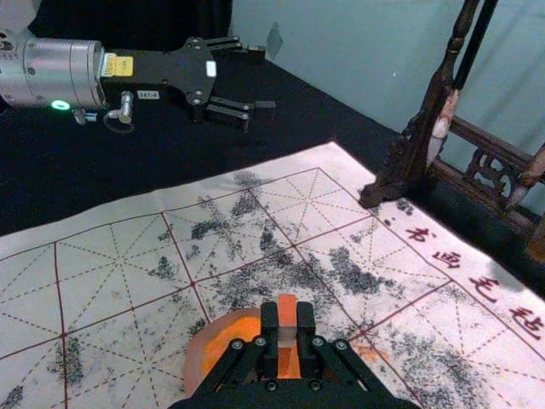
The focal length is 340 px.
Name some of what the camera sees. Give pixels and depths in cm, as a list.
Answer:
- small orange-ended block (287, 309): 15.1 cm

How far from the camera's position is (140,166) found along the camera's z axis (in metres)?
0.408

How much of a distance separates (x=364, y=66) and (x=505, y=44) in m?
0.200

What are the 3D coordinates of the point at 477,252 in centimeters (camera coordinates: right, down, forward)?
(19.4, 4.5, 31.2)

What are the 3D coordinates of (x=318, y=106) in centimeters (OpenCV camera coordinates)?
(7.9, -16.3, 55.8)

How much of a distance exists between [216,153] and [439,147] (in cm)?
26.1

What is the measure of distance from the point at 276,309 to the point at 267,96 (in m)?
0.496

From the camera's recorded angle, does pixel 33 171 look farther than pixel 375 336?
Yes

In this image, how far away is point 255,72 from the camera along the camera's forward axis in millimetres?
679

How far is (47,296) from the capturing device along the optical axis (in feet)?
0.871

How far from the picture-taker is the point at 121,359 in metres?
0.231

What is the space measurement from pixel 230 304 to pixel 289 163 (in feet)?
0.701

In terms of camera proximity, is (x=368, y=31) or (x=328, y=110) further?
(x=328, y=110)

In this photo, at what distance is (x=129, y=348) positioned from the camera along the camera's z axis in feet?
0.775

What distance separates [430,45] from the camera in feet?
1.364

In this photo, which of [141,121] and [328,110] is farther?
[328,110]

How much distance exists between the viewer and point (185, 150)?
0.442m

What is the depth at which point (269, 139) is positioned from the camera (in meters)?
0.472
